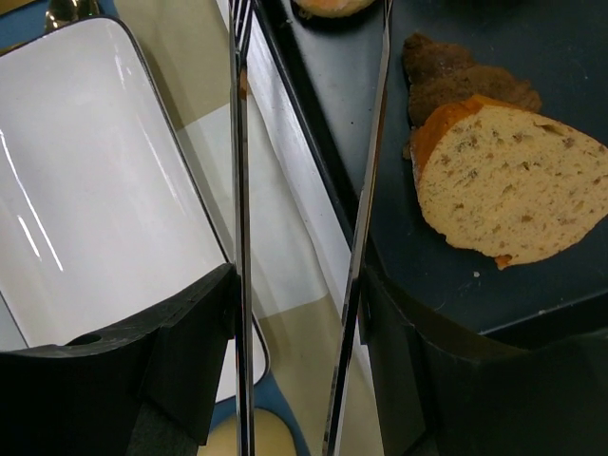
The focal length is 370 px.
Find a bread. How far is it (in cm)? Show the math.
Location: (511, 182)
Edges: (472, 248), (539, 115)
Apparent size = √((539 − 472)² + (248 − 115)²) = 149 px
Physical size ≈ 7.4 cm
Depth = focal length × physical size / apparent size = 370 × 7.4 / 149 = 18.4 cm
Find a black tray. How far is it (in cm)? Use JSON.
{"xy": [552, 43], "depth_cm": 22.7}
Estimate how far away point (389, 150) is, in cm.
24.2
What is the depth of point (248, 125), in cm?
23.5
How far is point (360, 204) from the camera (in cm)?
24.5
